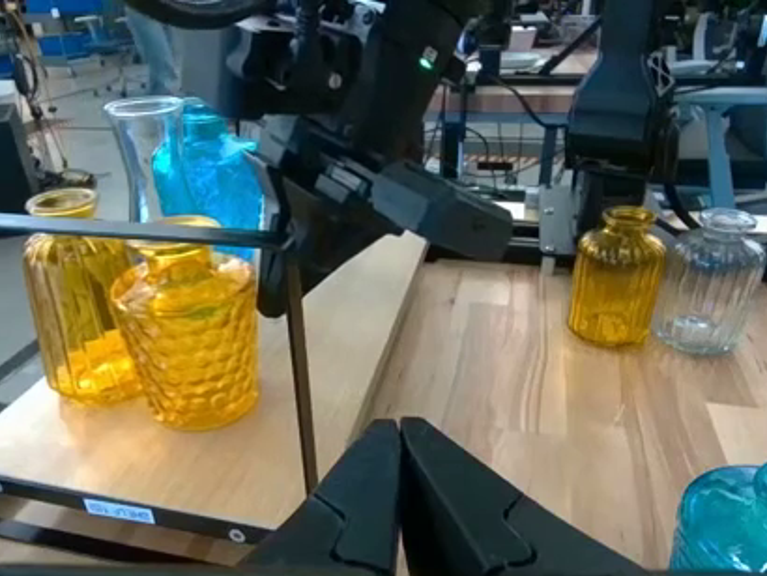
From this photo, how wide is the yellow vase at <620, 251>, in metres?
roughly 0.060 metres

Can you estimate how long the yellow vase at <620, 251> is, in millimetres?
roughly 103 millimetres

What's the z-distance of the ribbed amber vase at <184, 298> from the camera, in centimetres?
roughly 29.3 centimetres

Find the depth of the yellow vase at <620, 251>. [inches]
roughly 17.1 inches

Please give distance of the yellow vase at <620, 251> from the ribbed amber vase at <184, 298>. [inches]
roughly 12.3 inches

